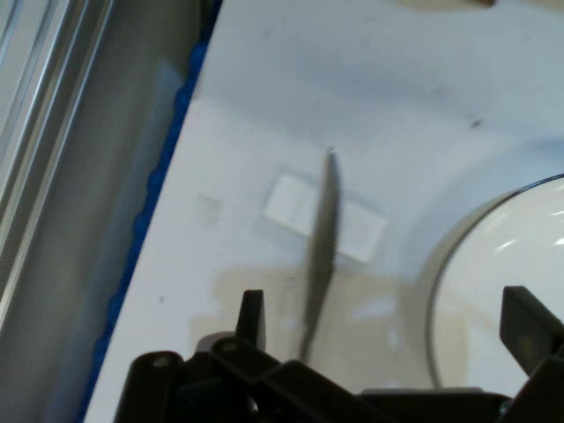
camera range to the knife at (318, 256): 346 mm
the plate depth estimate: 314 mm
the spot at pixel (261, 214) observed depth: 359 mm
